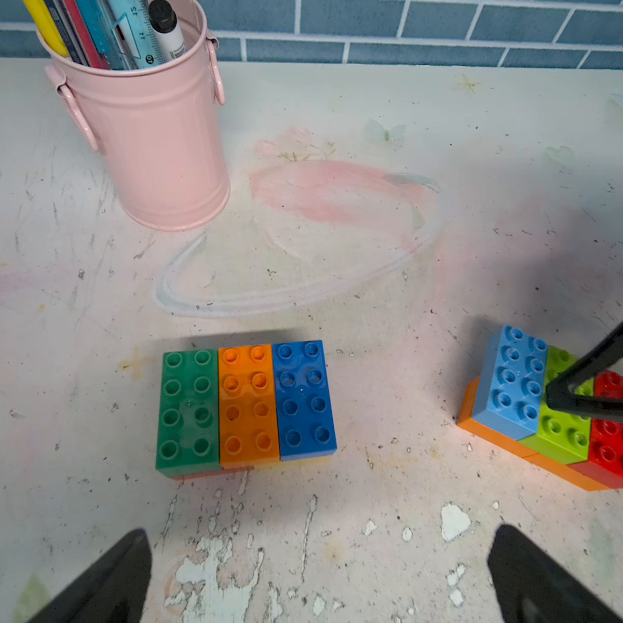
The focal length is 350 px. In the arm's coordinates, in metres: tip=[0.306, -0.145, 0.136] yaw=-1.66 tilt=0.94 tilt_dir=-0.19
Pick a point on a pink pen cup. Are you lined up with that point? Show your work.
Pink pen cup: pixel (157, 135)
Where the gripper would land if lowered straight down: (292, 526)
Offset right in the picture ≈ -0.099 m
Offset up in the picture ≈ 0.210 m
Picture right, in the arm's axes = (cos(yaw), sin(yaw)) = (cos(-1.66), sin(-1.66)) = (-0.089, -0.996)
Picture up, in the arm's axes = (-sin(yaw), cos(yaw)) = (0.996, -0.089)
Move = offset right × picture right + offset up × picture up = -0.099 × (-0.089, -0.996) + 0.210 × (0.996, -0.089) = (0.218, 0.080) m
New position = tip + move = (0.306, -0.145) + (0.218, 0.080) = (0.524, -0.065) m
Distance to move = √(0.218² + 0.080²) = 0.232 m
Lined up (within 0.02 m)? 0.232 ≥ 0.02, so no
